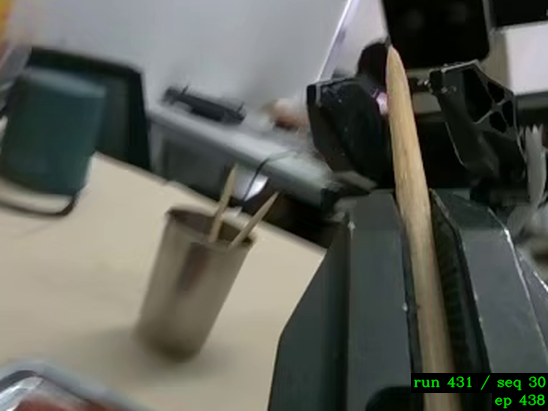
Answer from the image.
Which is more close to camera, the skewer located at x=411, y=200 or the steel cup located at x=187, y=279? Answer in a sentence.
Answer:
The nearer one is the skewer.
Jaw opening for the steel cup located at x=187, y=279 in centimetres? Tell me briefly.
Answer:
Probably around 5.2 centimeters.
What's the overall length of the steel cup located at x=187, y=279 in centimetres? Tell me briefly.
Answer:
close to 9.3 centimeters
